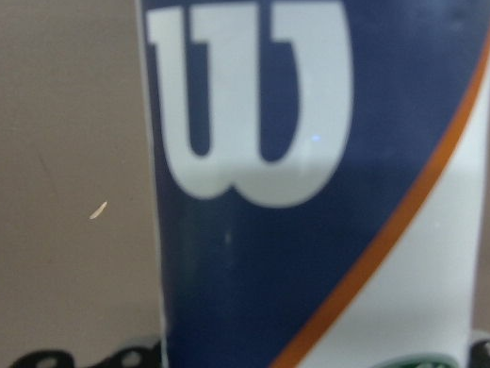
How far in front of the end effector tip, along its axis, is the label at pixel (318, 151)?
(1) 0.278 m
(2) 0.031 m
(3) 0.134 m
(4) 0.065 m
(2)
